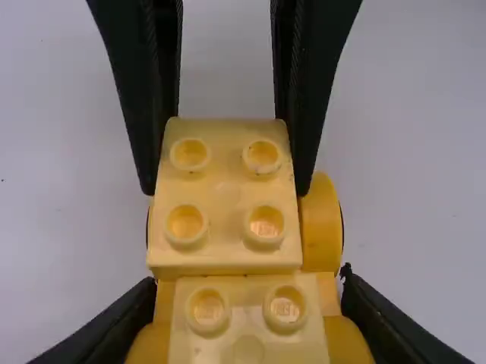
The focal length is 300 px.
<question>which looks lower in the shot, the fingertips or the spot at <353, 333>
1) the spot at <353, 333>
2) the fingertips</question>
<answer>1</answer>
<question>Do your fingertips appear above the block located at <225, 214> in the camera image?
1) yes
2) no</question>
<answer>2</answer>
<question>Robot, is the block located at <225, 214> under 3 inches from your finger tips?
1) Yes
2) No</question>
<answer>1</answer>
